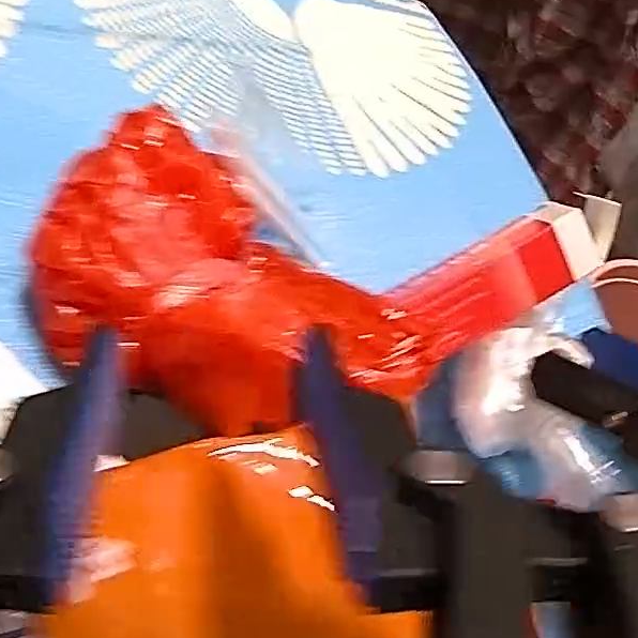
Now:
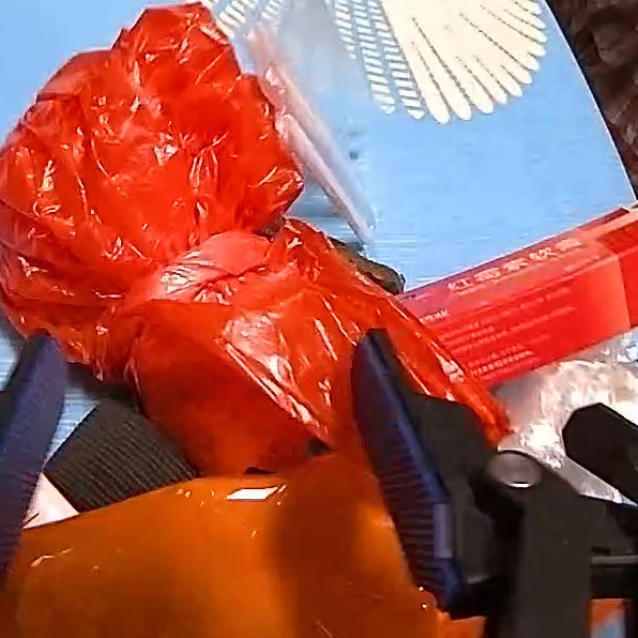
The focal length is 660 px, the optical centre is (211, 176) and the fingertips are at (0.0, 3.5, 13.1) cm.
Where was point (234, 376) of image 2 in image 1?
[221, 355]
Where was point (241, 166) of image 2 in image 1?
[209, 210]
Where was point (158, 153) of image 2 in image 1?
[149, 209]
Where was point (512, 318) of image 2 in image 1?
[440, 306]
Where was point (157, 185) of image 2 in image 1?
[151, 231]
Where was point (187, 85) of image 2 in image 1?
[163, 160]
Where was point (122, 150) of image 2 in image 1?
[122, 211]
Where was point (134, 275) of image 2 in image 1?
[143, 296]
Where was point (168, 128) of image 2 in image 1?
[153, 192]
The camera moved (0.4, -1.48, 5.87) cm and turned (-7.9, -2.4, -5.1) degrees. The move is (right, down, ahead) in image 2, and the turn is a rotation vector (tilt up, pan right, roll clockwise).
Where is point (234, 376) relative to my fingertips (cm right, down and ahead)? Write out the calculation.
In image 1: (221, 355)
Lens distortion: small
Corrected for the turn = (221, 355) rotated by (7.9, 2.4, 5.1) degrees = (236, 262)
Disparity in y = 262 - 376 = -114 px
Pixels from centre = 262 - 176 = 86 px
Depth = (focal length * move down - pixels from centre * move ahead) / disparity = (660 * (-1.48) - 86 * 5.87) / (-114) = (-976.8 - 504.82) / (-114) = -1481.62 / (-114) = 13.0 cm
Right of the camera: about 0.5 cm
Down from the camera: about 4.1 cm
Offset = (right, down, depth) - fingertips = (0.5, 4.1, 13.0) - (0.0, 3.5, 13.1) = (0.5, 0.6, -0.1) cm
Between the fingers? yes
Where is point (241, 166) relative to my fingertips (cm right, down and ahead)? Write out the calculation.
In image 1: (209, 210)
Lens distortion: small
Corrected for the turn = (209, 210) rotated by (7.9, 2.4, 5.1) degrees = (238, 120)
Disparity in y = 120 - 166 = -46 px
Pixels from centre = 120 - 176 = -56 px
Depth = (focal length * move down - pixels from centre * move ahead) / disparity = (660 * (-1.48) - (-56) * 5.87) / (-46) = (-976.8 - (-328.72)) / (-46) = -648.08 / (-46) = 14.1 cm
Right of the camera = (x - centre x) * depth / focal length = (241 - 211) * 14.1 / 660 = 0.6 cm
Down from the camera = (y - centre y) * depth / focal length = (166 - 176) * 14.1 / 660 = -0.2 cm
Offset = (right, down, depth) - fingertips = (0.6, -0.2, 14.1) - (0.0, 3.5, 13.1) = (0.6, -3.7, 1.0) cm
Between the fingers? no
